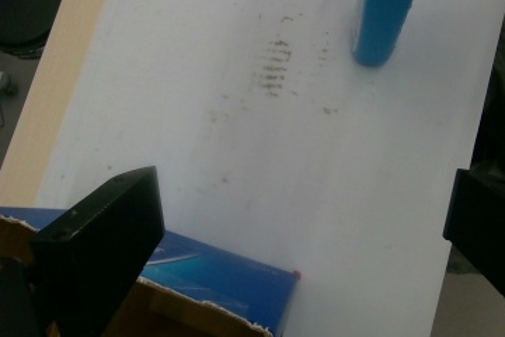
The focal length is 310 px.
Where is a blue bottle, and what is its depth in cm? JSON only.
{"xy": [382, 13], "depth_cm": 26.4}
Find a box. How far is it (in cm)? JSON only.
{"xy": [205, 292], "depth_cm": 20.2}
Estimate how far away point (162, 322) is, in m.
0.35
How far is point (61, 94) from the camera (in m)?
0.42
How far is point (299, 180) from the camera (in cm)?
35.0
